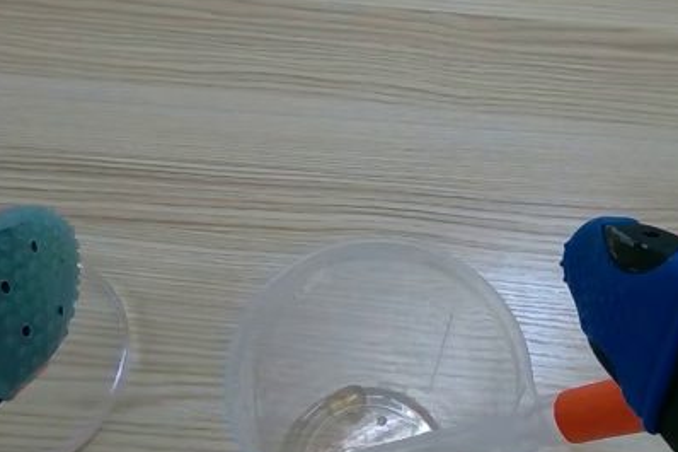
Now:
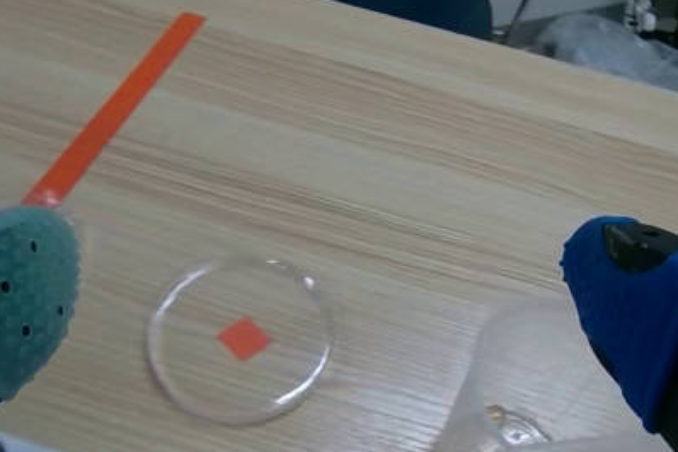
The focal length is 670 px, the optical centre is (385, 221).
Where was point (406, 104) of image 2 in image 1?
[215, 24]
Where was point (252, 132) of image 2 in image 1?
[16, 95]
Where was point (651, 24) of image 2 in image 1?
out of view
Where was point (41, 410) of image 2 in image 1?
out of view
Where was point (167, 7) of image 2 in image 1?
out of view
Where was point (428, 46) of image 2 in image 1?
out of view
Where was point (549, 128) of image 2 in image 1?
[397, 20]
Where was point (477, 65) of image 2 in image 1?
out of view
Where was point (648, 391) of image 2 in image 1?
on the gripper
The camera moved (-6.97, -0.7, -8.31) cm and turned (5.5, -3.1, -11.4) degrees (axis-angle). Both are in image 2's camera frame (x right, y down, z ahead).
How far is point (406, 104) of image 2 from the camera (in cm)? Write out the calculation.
In image 1: (215, 24)
Lens distortion: small
Without the rotation = (215, 24) rotated by (-5.5, 3.1, 11.4) degrees = (291, 69)
Disparity in x = 291 - 406 = -115 px
Pixels from centre = 291 - 385 = -94 px
Depth = (focal length × move right - pixels from centre × move ahead) / disparity = (670 × (-6.97) - (-94) × (-8.31)) / (-115) = (-4669.9 - 781.14) / (-115) = -5451.04 / (-115) = 47.4 cm
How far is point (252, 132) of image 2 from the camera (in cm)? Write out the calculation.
In image 1: (16, 95)
Lens distortion: small
Without the rotation = (16, 95) rotated by (-5.5, 3.1, 11.4) degrees = (92, 99)
Disparity in x = 92 - 252 = -160 px
Pixels from centre = 92 - 385 = -293 px
Depth = (focal length × move right - pixels from centre × move ahead) / disparity = (670 × (-6.97) - (-293) × (-8.31)) / (-160) = (-4669.9 - 2434.83) / (-160) = -7104.73 / (-160) = 44.4 cm
